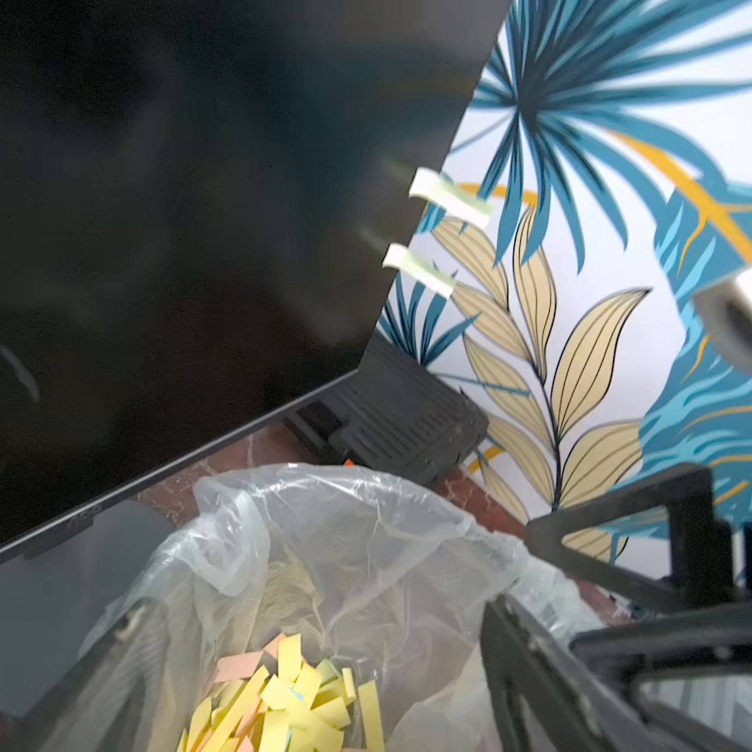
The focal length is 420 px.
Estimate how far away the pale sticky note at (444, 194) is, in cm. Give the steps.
True size ~ 6.9 cm
Edge pixels: (414, 179), (490, 217)
Size in pixels = sqrt((490 - 414)**2 + (217 - 179)**2) = 85 px
Distance from the camera = focal length * true size / size in pixels = 420 * 6.9 / 85 = 34.1 cm
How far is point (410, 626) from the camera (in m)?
0.298
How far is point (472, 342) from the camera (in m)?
0.684
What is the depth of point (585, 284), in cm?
54.6
